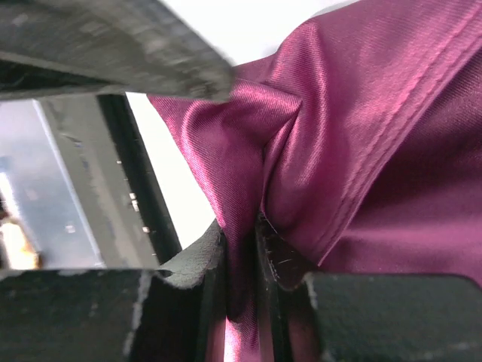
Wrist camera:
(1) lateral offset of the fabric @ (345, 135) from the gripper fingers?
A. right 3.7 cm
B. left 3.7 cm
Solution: A
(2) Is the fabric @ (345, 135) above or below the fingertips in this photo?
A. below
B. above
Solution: B
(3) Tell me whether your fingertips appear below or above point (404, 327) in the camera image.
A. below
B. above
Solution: B
